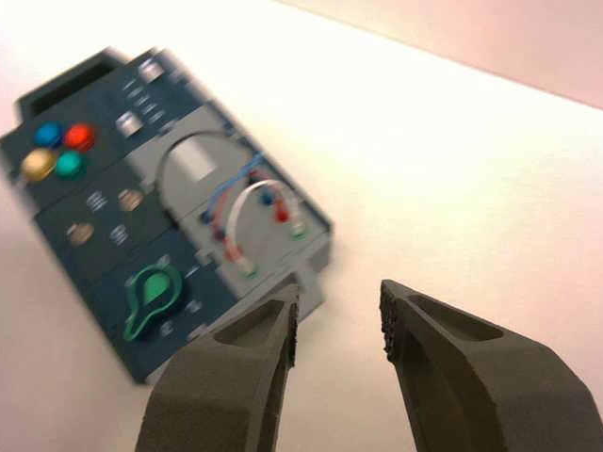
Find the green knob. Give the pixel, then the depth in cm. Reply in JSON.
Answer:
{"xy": [149, 295], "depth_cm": 34.1}

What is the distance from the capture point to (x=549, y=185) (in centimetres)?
47.3

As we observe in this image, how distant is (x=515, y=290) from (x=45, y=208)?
0.496 m

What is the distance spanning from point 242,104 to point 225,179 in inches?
7.23

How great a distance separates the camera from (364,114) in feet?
1.728

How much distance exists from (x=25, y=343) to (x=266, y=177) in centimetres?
31.8

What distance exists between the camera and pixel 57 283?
1.524ft

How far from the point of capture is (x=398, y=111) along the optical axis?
525 millimetres

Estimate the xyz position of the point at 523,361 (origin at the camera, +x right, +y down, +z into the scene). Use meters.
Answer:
(0.044, 0.027, 0.077)

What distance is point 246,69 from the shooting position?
56.7cm

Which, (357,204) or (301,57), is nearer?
(357,204)

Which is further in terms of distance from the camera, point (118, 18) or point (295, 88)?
point (118, 18)

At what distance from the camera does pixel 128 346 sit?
0.346 metres

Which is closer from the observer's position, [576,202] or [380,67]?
[576,202]

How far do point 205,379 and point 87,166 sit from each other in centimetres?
41.0

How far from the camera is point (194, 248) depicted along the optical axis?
0.378 metres

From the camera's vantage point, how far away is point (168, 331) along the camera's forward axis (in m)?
0.349

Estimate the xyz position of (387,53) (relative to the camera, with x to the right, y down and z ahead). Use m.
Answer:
(0.123, -0.247, 0.564)
